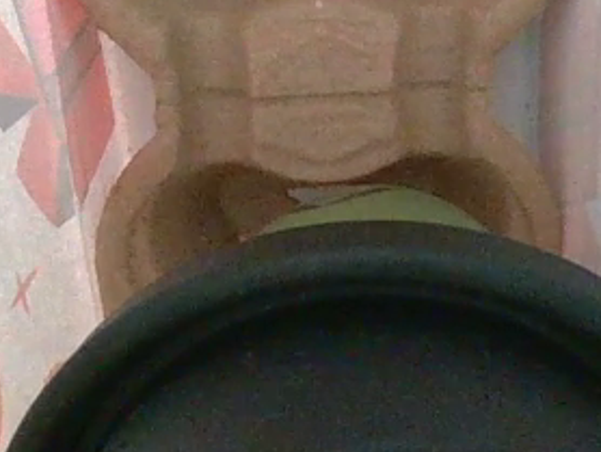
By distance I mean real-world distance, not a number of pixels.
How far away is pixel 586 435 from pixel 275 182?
0.428 feet

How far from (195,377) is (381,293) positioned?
0.019 m

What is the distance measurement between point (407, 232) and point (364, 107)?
105 millimetres

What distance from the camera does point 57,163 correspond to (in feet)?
0.563

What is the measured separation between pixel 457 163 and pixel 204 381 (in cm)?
12.3

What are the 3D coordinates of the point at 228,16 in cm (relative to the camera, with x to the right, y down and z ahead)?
(-1.4, -4.3, 18.2)

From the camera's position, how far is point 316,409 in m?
0.068

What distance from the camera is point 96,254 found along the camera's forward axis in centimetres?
18.7

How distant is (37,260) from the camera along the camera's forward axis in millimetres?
160

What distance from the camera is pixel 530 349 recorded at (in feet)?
0.254

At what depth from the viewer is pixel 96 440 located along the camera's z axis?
0.280 ft

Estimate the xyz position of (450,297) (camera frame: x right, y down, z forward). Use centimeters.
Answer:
(1.4, 0.7, 7.8)

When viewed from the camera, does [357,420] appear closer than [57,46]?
Yes

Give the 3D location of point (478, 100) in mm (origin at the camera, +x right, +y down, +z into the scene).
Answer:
(39, -27, 185)

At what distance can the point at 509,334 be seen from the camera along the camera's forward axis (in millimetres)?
78

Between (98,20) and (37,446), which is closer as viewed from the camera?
(37,446)

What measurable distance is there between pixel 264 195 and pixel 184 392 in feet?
0.399

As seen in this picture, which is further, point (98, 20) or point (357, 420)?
point (98, 20)

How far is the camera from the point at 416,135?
0.185 m

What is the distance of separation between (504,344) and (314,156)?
11.3 cm

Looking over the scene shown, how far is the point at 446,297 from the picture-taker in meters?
0.078
